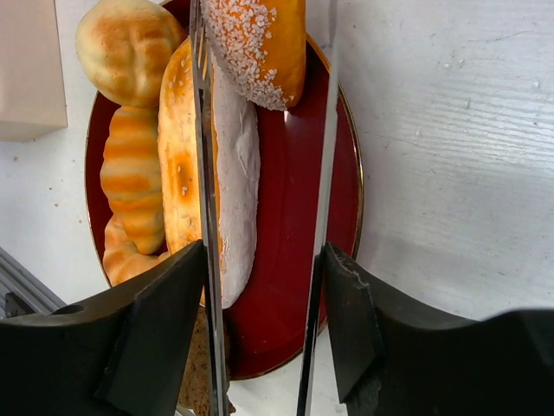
Tell me the depth offset from the surface at (32,109) to the surface at (57,168).
2.6 inches

What depth would a depth sensor at the camera report for the surface at (62,295)?
18.7 inches

How far into the scene is the surface at (465,269), counting from the camera?
7.4 inches

Okay, the surface at (241,383) versus the surface at (493,253): which one's closer to the camera?
the surface at (493,253)

Say the depth of the surface at (364,328).
3.1 inches

